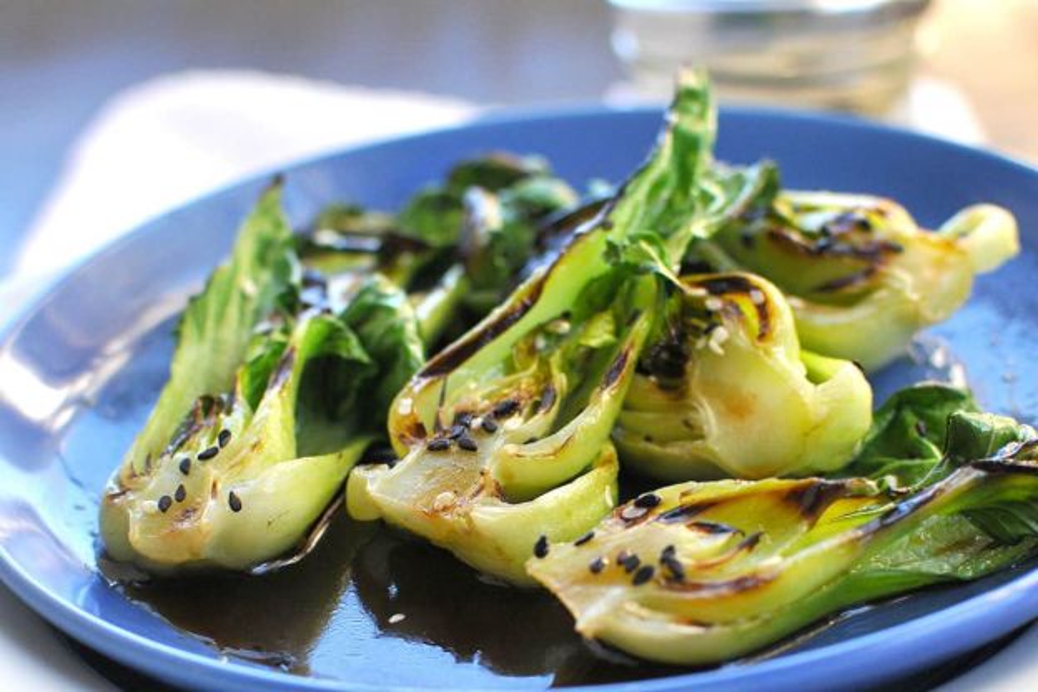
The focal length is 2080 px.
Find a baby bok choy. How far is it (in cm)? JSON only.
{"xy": [543, 378], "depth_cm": 45.2}
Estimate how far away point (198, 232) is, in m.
0.584
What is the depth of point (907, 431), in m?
0.451
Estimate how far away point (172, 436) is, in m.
0.463
